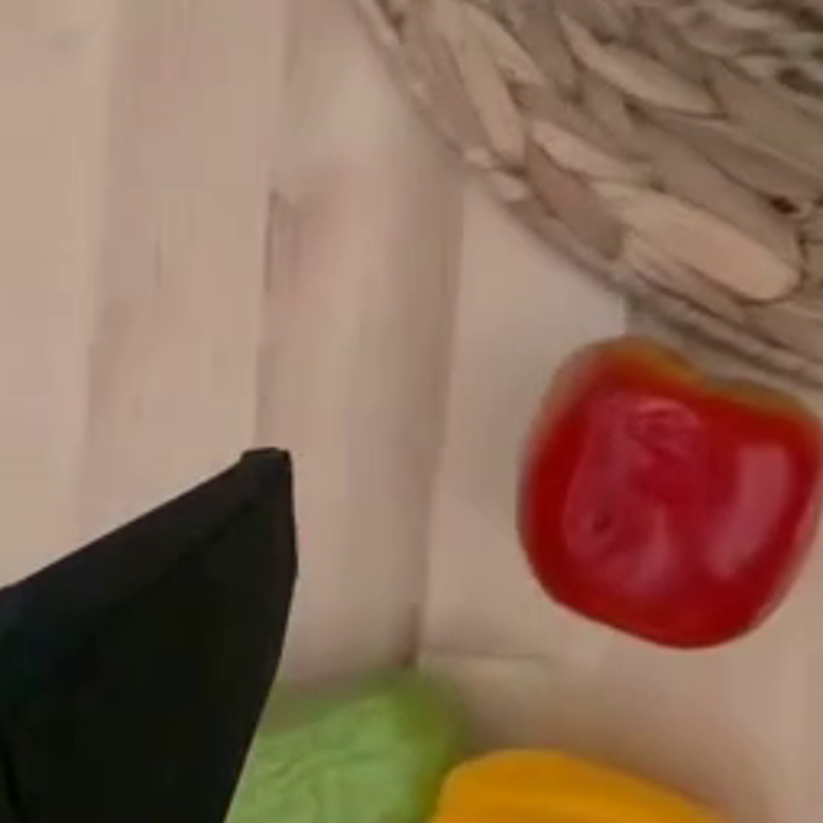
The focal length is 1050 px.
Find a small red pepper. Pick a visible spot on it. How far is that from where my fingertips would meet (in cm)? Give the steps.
Where the fingertips would meet: pixel (662, 487), depth ~ 10.9 cm
Small red pepper: pixel (669, 497), depth ~ 20.1 cm
Forward = object depth - fingertip depth = 20.1 - 10.9 = 9.2 cm
Right of the fingertips ~ 1.0 cm
Down from the fingertips ~ 1.8 cm
Straight-line distance = sqrt(forward**2 + right**2 + down**2) = sqrt(9.2**2 + 1.0**2 + 1.8**2) = 9.4 cm
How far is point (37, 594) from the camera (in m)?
0.071
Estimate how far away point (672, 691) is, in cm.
24.5
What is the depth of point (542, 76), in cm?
24.2
